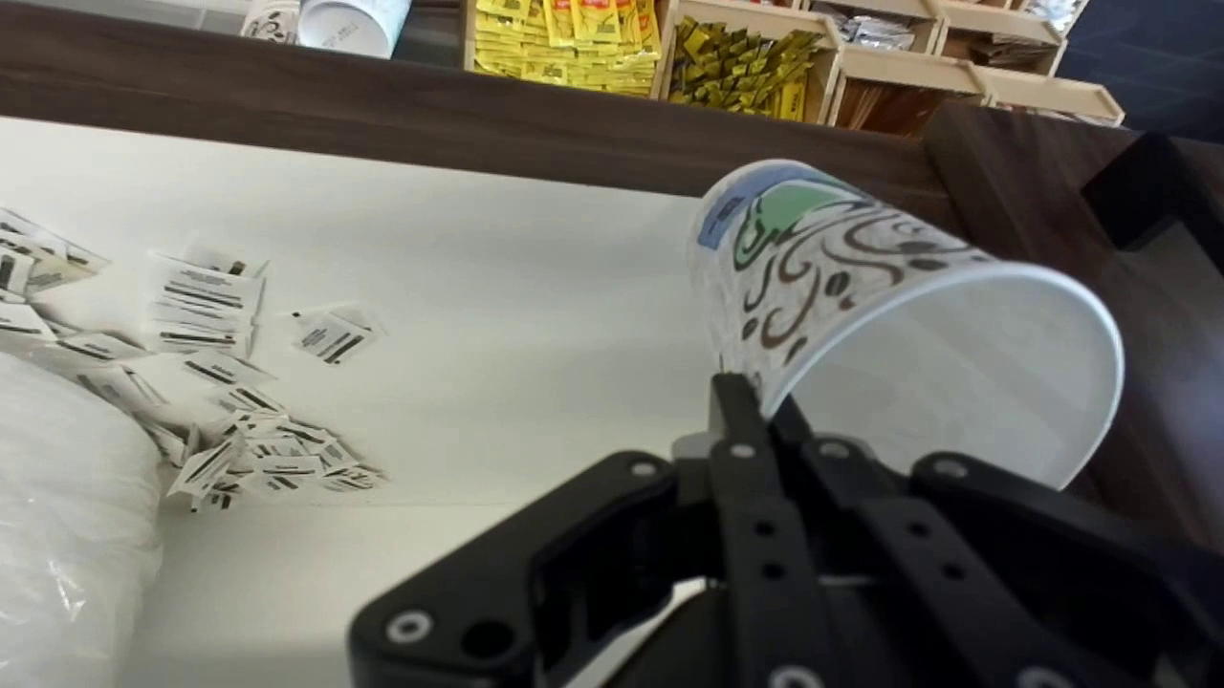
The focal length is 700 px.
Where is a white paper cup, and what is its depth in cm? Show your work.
Location: (941, 350)
Edge pixels: (689, 249), (1107, 427)
Span in pixels = sqrt((1107 - 689)**2 + (427 - 249)**2) = 454 px
True span ~ 11.6 cm
Distance = focal length * true span / span in pixels = 700 * 11.6 / 454 = 17.9 cm
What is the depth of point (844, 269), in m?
0.147
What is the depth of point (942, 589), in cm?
8.6
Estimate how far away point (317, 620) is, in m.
0.429
